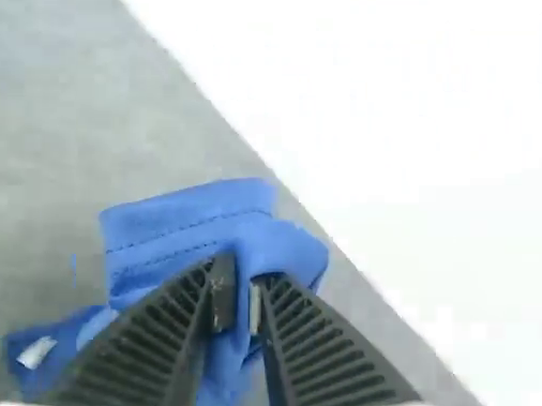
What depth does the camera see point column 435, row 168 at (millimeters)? Approximately 449 millimeters.
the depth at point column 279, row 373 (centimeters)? Approximately 9.5 centimeters.
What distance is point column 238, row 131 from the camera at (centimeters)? Approximately 55.3 centimeters.
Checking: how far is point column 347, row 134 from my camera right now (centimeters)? Approximately 48.5 centimeters.
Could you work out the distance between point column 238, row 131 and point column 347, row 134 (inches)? Approximately 5.3 inches.
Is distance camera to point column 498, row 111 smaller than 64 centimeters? Yes.
